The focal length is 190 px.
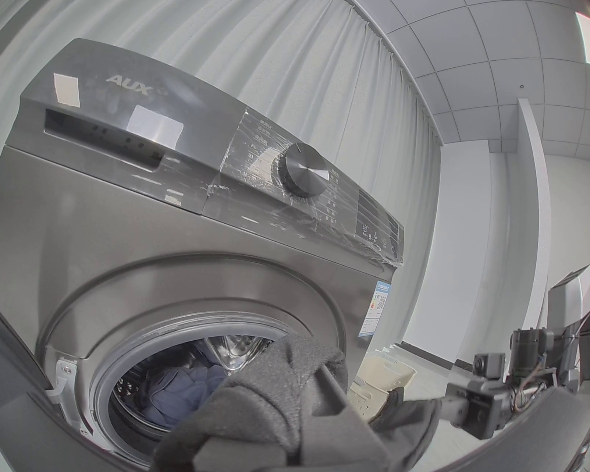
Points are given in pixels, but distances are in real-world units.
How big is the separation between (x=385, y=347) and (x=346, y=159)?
1945 millimetres

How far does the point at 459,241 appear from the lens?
185.4 cm

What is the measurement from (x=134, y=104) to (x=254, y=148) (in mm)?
112

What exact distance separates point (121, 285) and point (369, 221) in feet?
1.03

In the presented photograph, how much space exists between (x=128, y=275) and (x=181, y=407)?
35.1cm

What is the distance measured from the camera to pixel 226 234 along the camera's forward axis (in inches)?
6.48

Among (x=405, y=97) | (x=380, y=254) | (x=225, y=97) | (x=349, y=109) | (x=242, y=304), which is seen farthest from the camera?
(x=405, y=97)

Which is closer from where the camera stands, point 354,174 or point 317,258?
point 317,258

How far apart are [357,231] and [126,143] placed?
271 millimetres

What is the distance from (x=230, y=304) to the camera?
0.19 meters

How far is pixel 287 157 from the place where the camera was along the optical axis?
0.18 m

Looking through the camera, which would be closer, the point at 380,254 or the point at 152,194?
the point at 152,194

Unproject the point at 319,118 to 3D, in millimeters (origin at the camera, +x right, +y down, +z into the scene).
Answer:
(133, -618, 913)

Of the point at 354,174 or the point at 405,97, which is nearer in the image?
the point at 354,174

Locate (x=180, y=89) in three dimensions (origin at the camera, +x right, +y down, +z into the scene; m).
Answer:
(-0.099, -0.130, 0.126)

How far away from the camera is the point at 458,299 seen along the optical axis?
5.492 feet

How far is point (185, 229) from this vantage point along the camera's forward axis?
0.14m

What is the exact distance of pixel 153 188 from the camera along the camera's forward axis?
12.6cm

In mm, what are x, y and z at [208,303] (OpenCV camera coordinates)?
(-87, 67, 174)

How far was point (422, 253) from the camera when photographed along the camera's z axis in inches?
77.16

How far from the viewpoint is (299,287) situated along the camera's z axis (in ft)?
0.77

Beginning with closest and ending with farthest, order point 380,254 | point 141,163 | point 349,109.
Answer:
point 141,163
point 380,254
point 349,109

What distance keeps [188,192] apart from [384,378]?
115.8 centimetres
